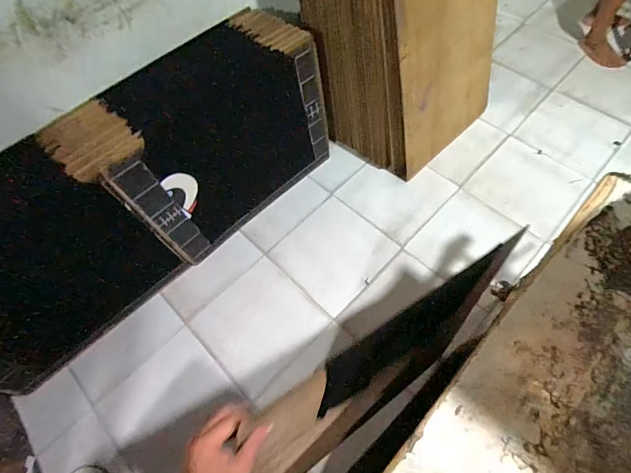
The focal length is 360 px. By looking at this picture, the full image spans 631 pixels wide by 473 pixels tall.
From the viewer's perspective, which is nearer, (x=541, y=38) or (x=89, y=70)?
(x=89, y=70)

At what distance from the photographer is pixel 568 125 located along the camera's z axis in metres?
1.631

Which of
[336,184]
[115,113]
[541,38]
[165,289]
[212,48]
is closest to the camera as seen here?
[115,113]

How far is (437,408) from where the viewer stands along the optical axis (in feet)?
1.627

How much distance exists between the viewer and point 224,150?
1420 mm

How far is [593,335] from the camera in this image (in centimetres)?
51.8

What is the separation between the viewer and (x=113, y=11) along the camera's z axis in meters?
1.046

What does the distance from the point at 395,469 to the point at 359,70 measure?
1260 millimetres

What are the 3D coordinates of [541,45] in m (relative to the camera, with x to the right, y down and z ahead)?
(1.240, -1.050, 1.909)

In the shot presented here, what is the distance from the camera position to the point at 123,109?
105.8 cm

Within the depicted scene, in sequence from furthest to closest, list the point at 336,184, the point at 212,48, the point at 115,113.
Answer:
the point at 336,184, the point at 212,48, the point at 115,113

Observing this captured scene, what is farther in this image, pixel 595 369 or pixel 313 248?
pixel 313 248

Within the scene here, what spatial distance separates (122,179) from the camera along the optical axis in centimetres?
107.8

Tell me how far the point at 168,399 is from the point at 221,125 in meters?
1.038

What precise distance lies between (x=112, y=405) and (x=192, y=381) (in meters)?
0.278

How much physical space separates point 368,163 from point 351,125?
0.196 meters

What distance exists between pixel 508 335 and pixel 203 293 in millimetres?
1295

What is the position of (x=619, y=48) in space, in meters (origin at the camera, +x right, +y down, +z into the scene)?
(1.608, -0.997, 1.818)

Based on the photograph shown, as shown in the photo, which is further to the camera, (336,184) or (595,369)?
(336,184)

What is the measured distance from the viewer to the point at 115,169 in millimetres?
1045

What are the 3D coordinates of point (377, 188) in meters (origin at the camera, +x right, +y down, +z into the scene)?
(0.277, -0.214, 1.577)

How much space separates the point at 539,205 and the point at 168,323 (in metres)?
1.627

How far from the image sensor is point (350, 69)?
4.429ft
